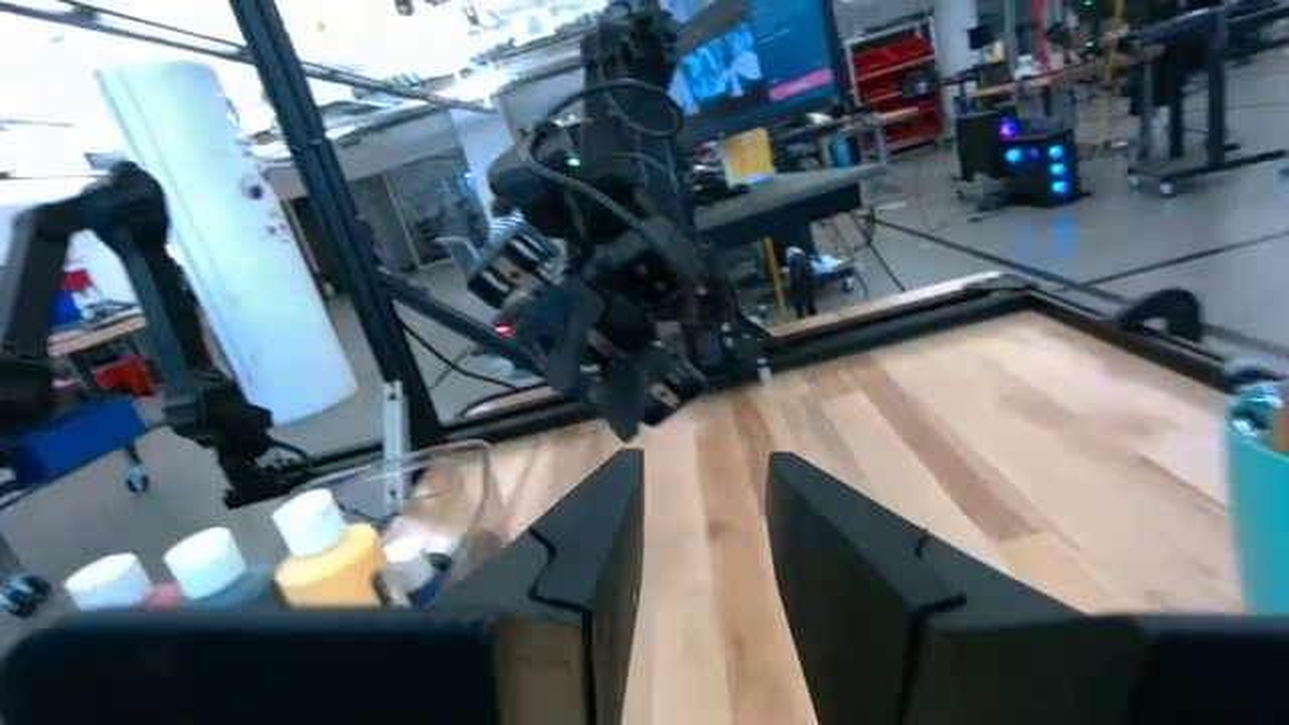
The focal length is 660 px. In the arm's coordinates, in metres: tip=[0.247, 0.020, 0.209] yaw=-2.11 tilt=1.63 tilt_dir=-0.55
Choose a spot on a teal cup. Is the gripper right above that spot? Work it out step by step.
Teal cup: pixel (1255, 464)
Spot straight below the gripper: below the picture
Error right in the picture ≈ 0.187 m
Error up in the picture ≈ 0.116 m
Picture right, in the arm's axes = (cos(yaw), sin(yaw)) = (cos(-2.11), sin(-2.11)) = (-0.513, -0.858)
Picture up, in the arm's axes = (-sin(yaw), cos(yaw)) = (0.858, -0.513)
Move = error right · picture right + error up · picture up = 0.187 · (-0.513, -0.858) + 0.116 · (0.858, -0.513) = (0.004, -0.220) m
Goal = tip + move = (0.247, 0.020) + (0.004, -0.220) = (0.251, -0.200) m
Length of the move = √(0.004² + (-0.220)²) = 0.220 m
Lined up (within 0.02 m)? 0.220 ≥ 0.02, so no
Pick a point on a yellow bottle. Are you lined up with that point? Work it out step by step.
Yellow bottle: pixel (325, 576)
Spot straight below the gripper: below the picture
Error right in the picture ≈ -0.194 m
Error up in the picture ≈ 0.166 m
Picture right, in the arm's axes = (cos(yaw), sin(yaw)) = (cos(-2.11), sin(-2.11)) = (-0.513, -0.858)
Picture up, in the arm's axes = (-sin(yaw), cos(yaw)) = (0.858, -0.513)
Move = error right · picture right + error up · picture up = -0.194 · (-0.513, -0.858) + 0.166 · (0.858, -0.513) = (0.242, 0.081) m
Goal = tip + move = (0.247, 0.020) + (0.242, 0.081) = (0.489, 0.101) m
Length of the move = √(0.242² + 0.081²) = 0.255 m
Lined up (within 0.02 m)? 0.255 ≥ 0.02, so no
